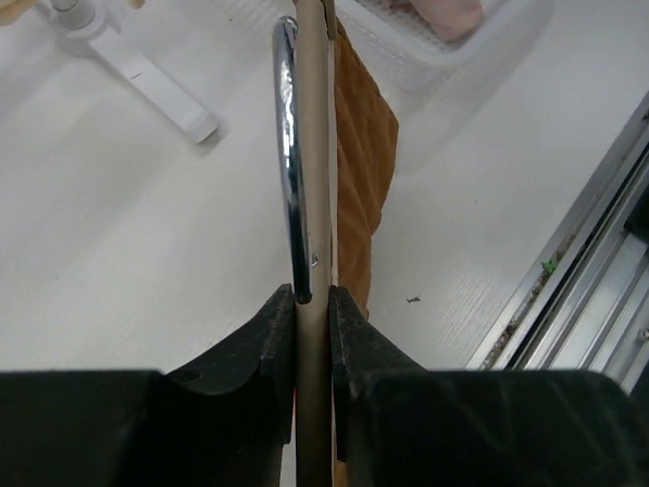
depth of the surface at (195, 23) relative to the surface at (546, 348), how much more Approximately 2.8 in.
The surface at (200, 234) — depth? 15.6 in, roughly.
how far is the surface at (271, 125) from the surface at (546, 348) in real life That's roughly 13.1 in.
